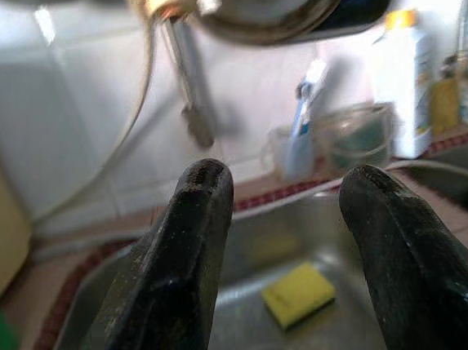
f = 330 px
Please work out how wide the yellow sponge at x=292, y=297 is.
66 millimeters

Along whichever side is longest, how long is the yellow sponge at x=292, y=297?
97 millimeters

